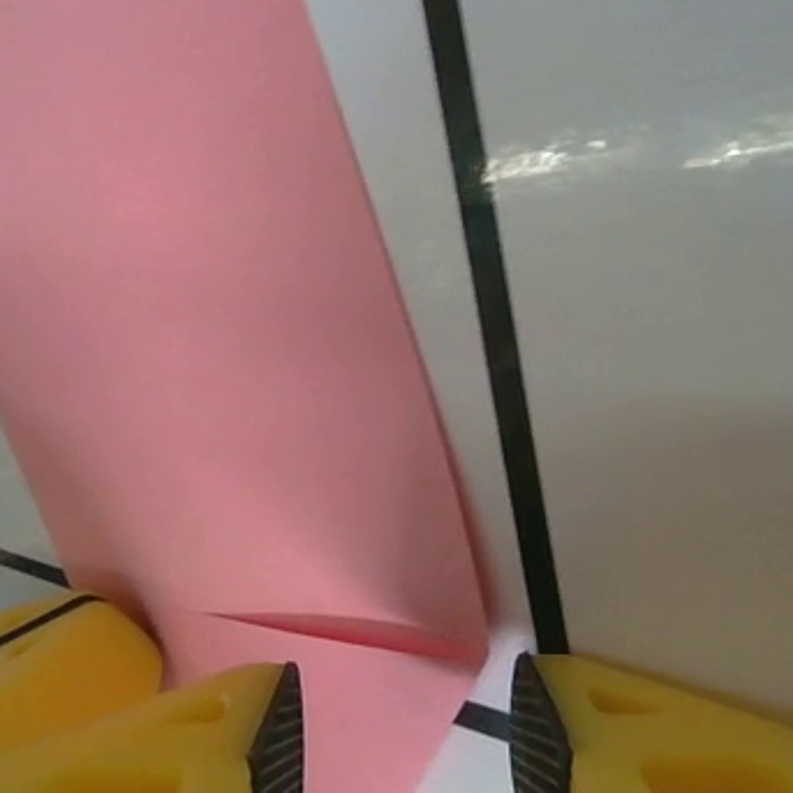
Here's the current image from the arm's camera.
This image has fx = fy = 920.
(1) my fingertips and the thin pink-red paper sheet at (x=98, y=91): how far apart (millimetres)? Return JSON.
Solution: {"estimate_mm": 80}
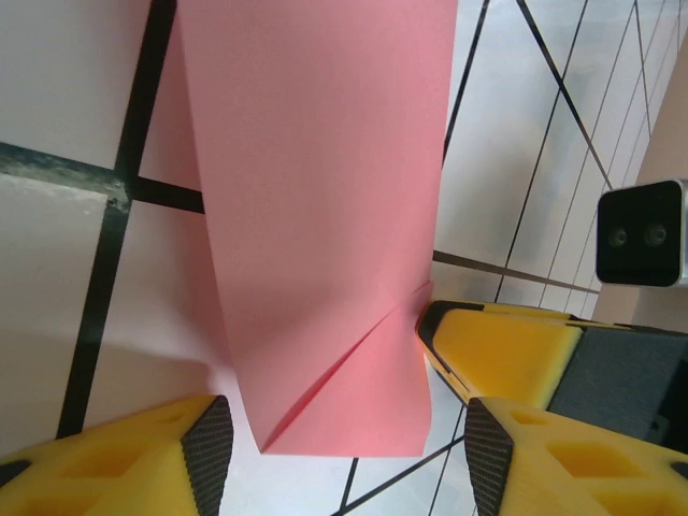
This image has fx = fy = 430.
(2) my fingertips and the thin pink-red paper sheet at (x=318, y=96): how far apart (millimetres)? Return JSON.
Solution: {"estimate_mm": 71}
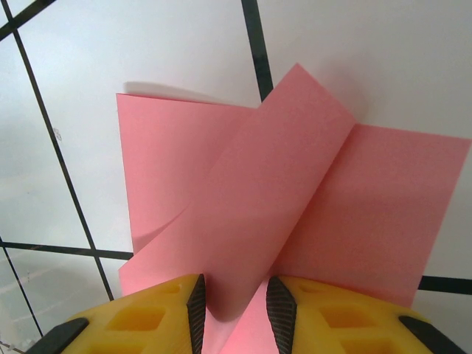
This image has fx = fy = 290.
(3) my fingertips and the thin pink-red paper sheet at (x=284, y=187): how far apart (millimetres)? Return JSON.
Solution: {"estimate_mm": 39}
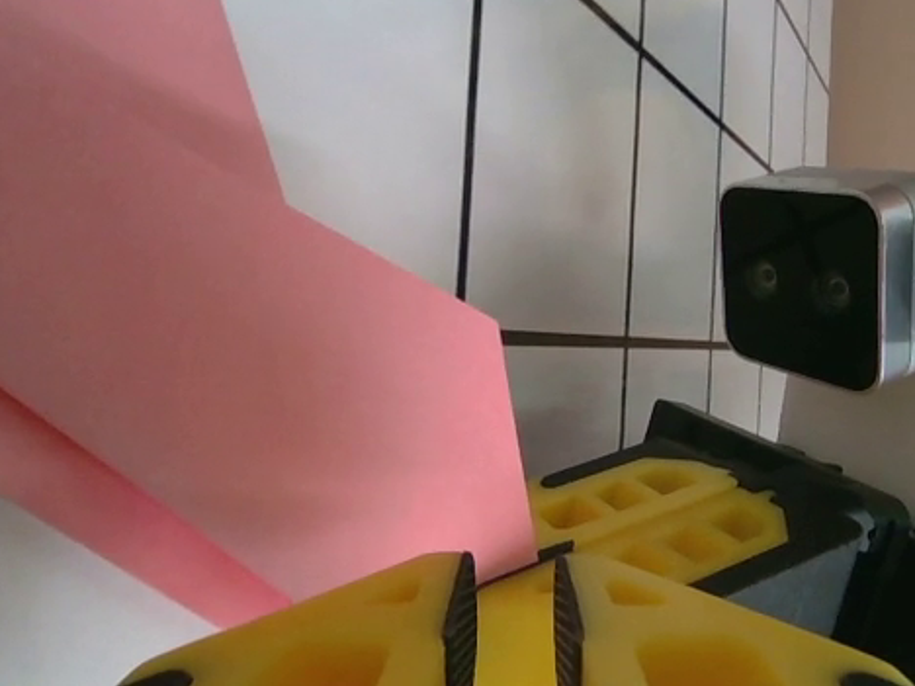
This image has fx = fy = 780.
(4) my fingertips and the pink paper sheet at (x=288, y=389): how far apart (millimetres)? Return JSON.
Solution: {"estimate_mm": 41}
